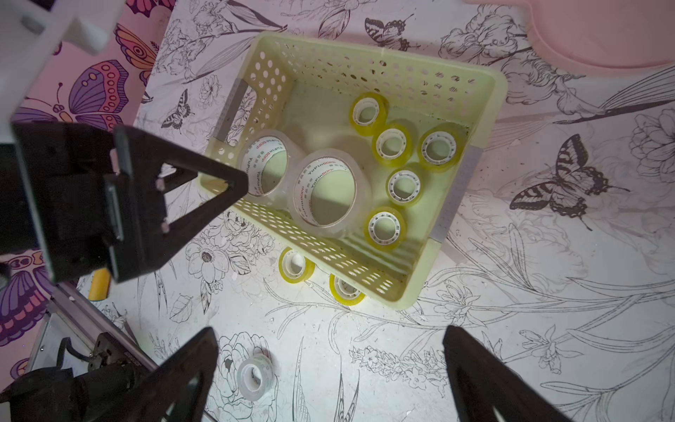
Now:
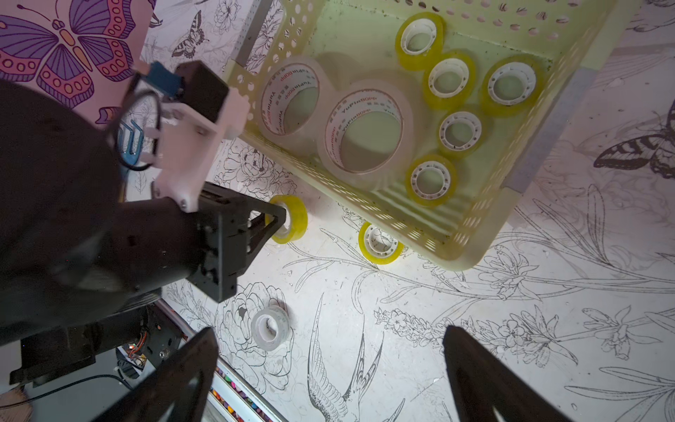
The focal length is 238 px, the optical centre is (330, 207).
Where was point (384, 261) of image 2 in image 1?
[353, 302]
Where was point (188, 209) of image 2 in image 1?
moved
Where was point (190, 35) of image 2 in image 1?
[177, 109]
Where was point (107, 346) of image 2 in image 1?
[93, 414]
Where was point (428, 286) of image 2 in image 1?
[393, 321]
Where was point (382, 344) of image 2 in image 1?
[359, 382]
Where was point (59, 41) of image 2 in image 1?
[59, 121]
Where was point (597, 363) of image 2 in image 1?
[538, 379]
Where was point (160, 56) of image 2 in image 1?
[150, 127]
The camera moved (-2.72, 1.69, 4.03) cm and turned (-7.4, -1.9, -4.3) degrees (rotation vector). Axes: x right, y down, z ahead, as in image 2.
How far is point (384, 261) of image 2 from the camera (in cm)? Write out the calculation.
In image 1: (353, 302)
Lens distortion: small
Without the rotation = (353, 302) rotated by (7.4, 1.9, 4.3) degrees = (354, 270)
Shift in x = 354 − 384 = -30 px
Pixels from centre = 354 − 330 = 24 px
Depth = (focal length × move right − pixels from centre × move ahead) / shift = (238 × (-2.72) − 24 × 4.03) / (-30) = (-647.36 − 96.72) / (-30) = -744.08 / (-30) = 24.8 cm
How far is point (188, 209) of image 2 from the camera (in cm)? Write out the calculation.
In image 1: it moved, so can't triangulate
Estimated depth ≈ 15.7 cm
